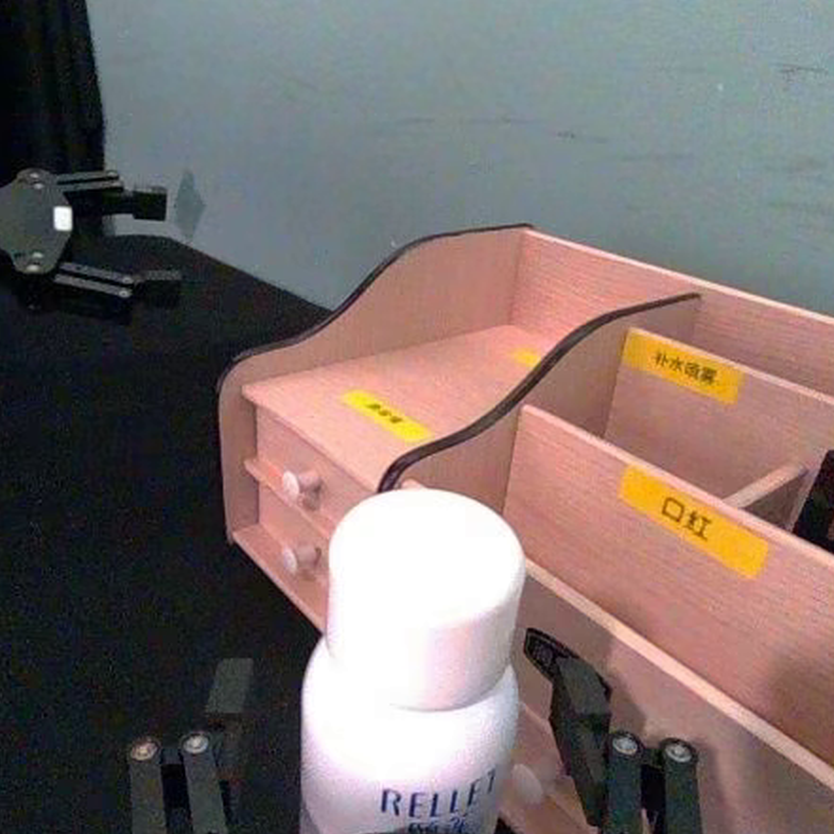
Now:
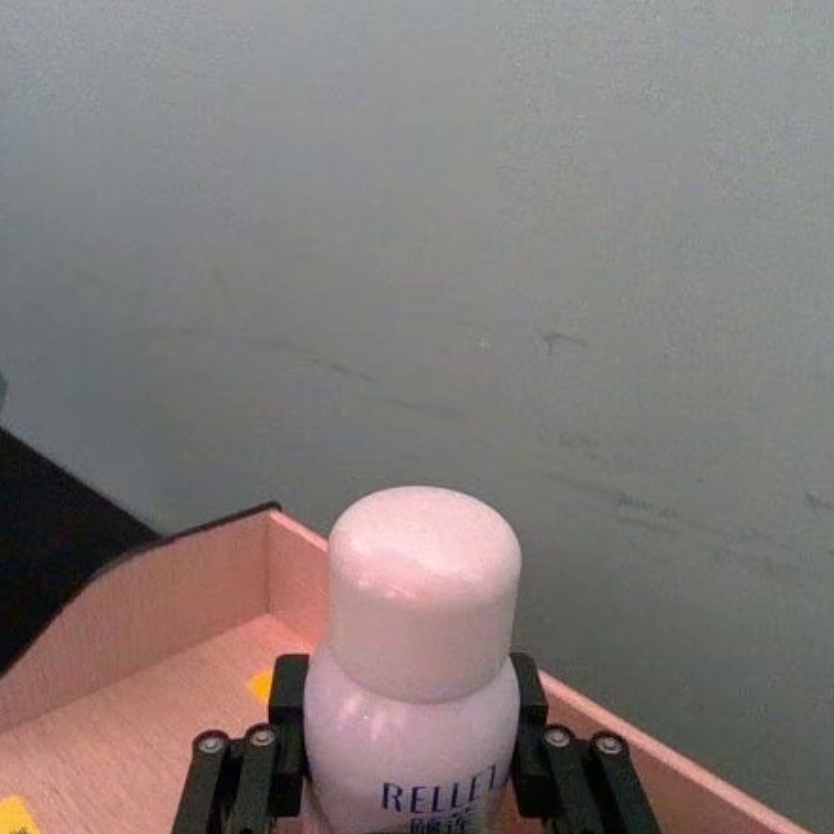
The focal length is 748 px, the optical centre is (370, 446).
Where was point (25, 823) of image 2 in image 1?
[376, 401]
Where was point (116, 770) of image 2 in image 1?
[429, 386]
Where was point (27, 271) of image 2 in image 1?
[239, 87]
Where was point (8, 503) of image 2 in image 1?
[219, 296]
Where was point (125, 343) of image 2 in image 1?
[340, 143]
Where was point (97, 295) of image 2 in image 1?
[314, 100]
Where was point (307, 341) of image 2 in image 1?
[537, 112]
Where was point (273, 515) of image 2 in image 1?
[528, 232]
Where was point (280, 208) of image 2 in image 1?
out of view
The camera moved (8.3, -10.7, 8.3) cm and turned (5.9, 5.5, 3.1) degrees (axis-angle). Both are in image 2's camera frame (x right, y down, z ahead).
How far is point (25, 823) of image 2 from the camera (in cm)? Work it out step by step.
Same point in image 1: (376, 401)
Lens distortion: small
With the camera's turn undone = (376, 401) rotated by (-5.9, -5.5, -3.1) degrees = (304, 480)
Parallax in y = 480 - 823 = -343 px
Pixels from centre = 480 - 446 = 34 px
Depth = (focal length * move down - pixels from centre * move ahead) / parallax = (748 * (-10.7) - 34 * 8.3) / (-343) = (-8003.6 - 282.2) / (-343) = -8285.8 / (-343) = 24.2 cm
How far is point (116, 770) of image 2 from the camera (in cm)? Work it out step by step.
Same point in image 1: (429, 386)
Lens distortion: small
With the camera's turn undone = (429, 386) rotated by (-5.9, -5.5, -3.1) degrees = (356, 462)
Parallax in y = 462 - 770 = -308 px
Pixels from centre = 462 - 446 = 16 px
Depth = (focal length * move down - pixels from centre * move ahead) / parallax = (748 * (-10.7) - 16 * 8.3) / (-308) = (-8003.6 - 132.8) / (-308) = -8136.4 / (-308) = 26.4 cm
